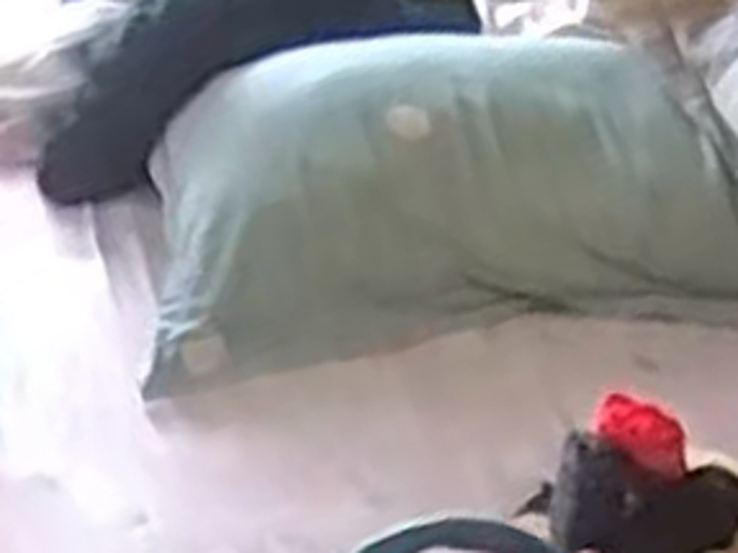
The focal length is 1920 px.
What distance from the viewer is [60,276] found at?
1667 millimetres

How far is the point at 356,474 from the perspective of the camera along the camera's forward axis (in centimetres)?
148.8

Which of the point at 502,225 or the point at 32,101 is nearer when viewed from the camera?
the point at 502,225

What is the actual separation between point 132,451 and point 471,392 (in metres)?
0.278

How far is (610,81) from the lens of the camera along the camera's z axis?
172.7 centimetres

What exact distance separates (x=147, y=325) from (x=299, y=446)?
0.181 m

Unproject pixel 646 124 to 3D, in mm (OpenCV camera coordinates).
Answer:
(246, -135, 1690)

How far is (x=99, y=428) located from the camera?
1.478 m

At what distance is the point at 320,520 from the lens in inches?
56.45

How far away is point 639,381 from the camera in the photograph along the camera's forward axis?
1559 millimetres

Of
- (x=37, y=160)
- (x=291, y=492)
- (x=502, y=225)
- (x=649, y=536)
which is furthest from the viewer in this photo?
(x=37, y=160)

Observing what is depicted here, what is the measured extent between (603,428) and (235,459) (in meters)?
0.332

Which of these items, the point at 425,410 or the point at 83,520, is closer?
the point at 83,520

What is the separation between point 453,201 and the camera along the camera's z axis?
1.631 m

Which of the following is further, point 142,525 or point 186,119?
point 186,119

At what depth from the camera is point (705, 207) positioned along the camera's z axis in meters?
1.636

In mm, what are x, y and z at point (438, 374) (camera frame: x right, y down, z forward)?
(57, 80, 1565)

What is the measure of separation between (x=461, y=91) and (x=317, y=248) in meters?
0.226

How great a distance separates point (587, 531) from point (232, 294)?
0.398 meters

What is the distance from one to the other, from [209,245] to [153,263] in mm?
83

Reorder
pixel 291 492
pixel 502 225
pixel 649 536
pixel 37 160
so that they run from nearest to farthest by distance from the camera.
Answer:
pixel 649 536 → pixel 291 492 → pixel 502 225 → pixel 37 160

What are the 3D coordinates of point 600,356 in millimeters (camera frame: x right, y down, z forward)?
(189, 65, 1561)

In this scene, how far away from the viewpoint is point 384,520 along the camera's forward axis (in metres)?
1.452
